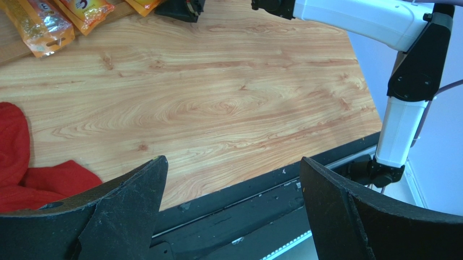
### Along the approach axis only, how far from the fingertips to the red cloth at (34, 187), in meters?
Roughly 0.06 meters

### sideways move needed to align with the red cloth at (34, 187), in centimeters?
28 centimeters left

